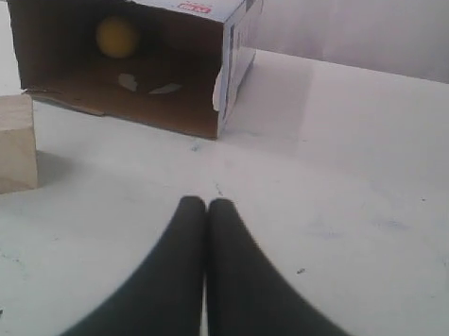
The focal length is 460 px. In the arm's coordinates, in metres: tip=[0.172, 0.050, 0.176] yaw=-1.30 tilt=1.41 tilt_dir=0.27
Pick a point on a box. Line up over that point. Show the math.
Box: pixel (194, 11)
Going straight down, the gripper lands: below the image
Offset right in the image: about -0.007 m
Offset up in the image: about 0.341 m
Image right, in the arm's axes = (cos(yaw), sin(yaw)) = (cos(-1.30), sin(-1.30)) = (0.267, -0.964)
Image up, in the arm's axes = (-sin(yaw), cos(yaw)) = (0.964, 0.267)
Move = offset right * image right + offset up * image up = -0.007 * (0.267, -0.964) + 0.341 * (0.964, 0.267) = (0.327, 0.098) m
Goal = tip + move = (0.172, 0.050) + (0.327, 0.098) = (0.499, 0.148) m
Distance to move = sqrt(0.327^2 + 0.098^2) = 0.341 m
Lined up already (within 0.02 m)? 0.341 >= 0.02, so no
